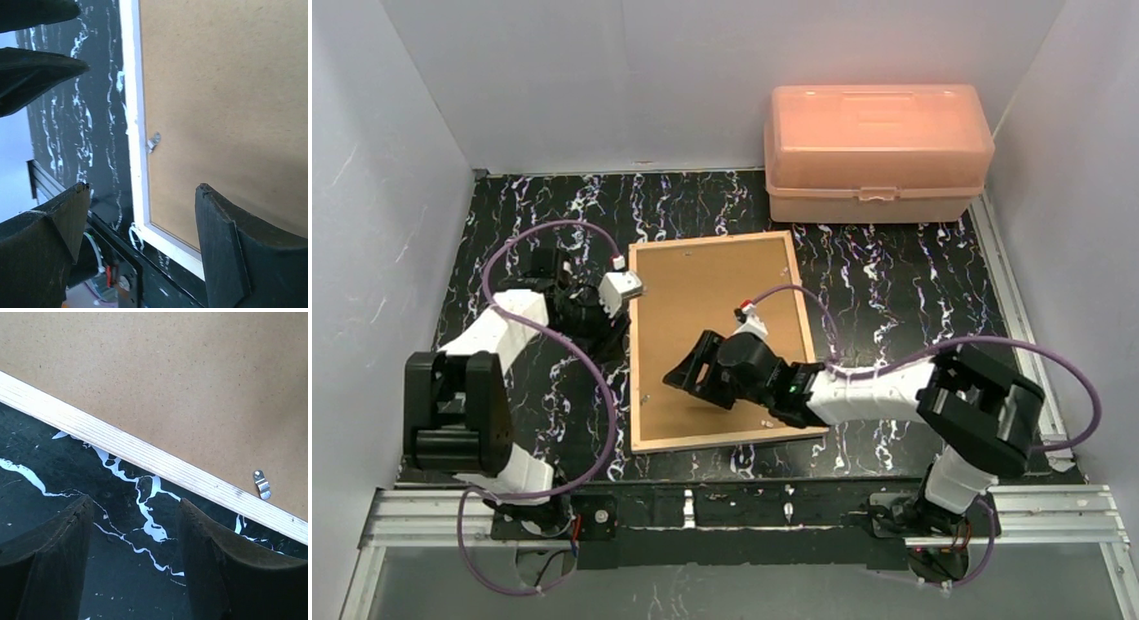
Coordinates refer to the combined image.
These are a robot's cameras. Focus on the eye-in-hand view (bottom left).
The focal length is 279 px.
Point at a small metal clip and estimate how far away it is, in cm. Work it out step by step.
Pixel: (261, 484)
Endpoints: (257, 470), (267, 499)
Size in pixels = sqrt((267 - 257)^2 + (499 - 470)^2) = 31 px
Actual size: about 2.2 cm
Distance from the camera = focal length * actual size / size in pixels = 279 * 2.2 / 31 = 19.8 cm
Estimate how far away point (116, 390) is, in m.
0.172
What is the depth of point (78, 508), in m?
0.123
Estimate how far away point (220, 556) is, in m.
0.073
